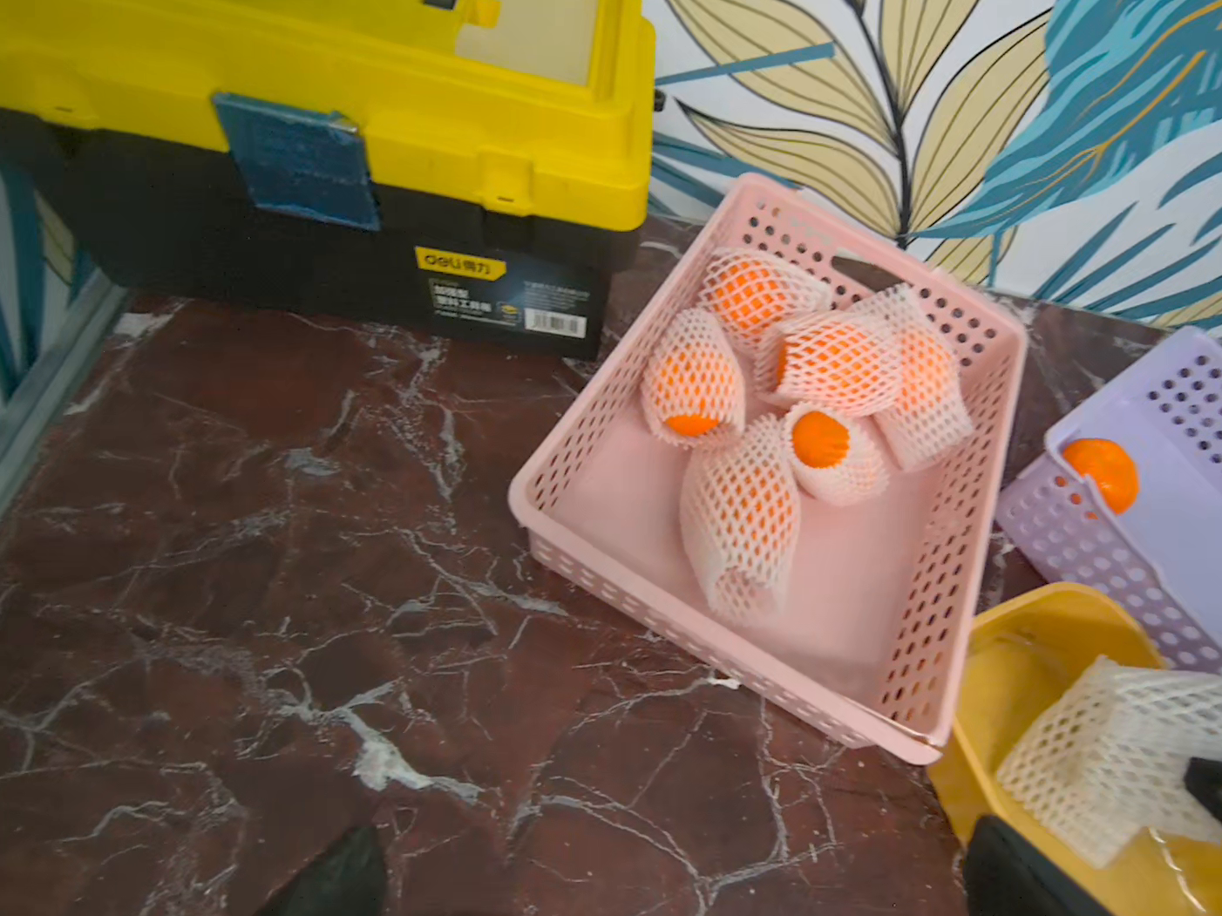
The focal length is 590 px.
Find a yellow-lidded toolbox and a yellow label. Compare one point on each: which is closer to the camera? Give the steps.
Yellow-lidded toolbox: at (441, 122), depth ≈ 29.7 cm
Yellow label: at (435, 260), depth ≈ 36.8 cm
Compare the depths: 29.7 < 36.8
Closer: yellow-lidded toolbox
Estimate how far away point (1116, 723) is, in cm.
30.0
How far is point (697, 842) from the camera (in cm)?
32.8
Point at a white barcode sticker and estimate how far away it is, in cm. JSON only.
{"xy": [539, 322], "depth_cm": 41.3}
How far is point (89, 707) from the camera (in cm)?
29.4
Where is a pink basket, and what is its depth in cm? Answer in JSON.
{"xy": [859, 655], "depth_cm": 39.5}
